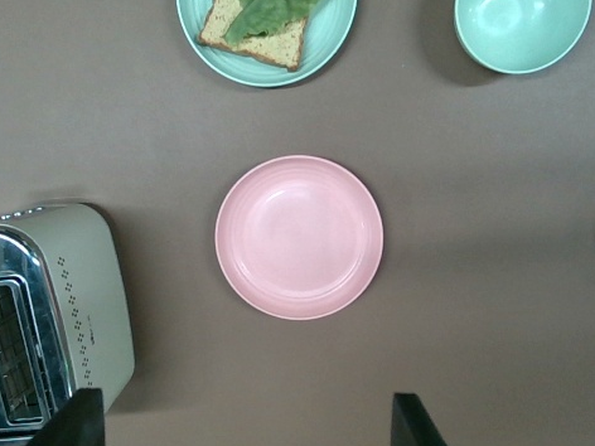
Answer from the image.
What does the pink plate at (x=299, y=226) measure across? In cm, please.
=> Best guess: 20 centimeters.
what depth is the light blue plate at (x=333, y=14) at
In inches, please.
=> Somewhere near 21 inches.
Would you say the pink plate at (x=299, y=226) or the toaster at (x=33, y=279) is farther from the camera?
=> The pink plate, it's more distant.
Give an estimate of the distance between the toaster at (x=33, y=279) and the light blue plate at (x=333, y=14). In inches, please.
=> My estimate is 16 inches.
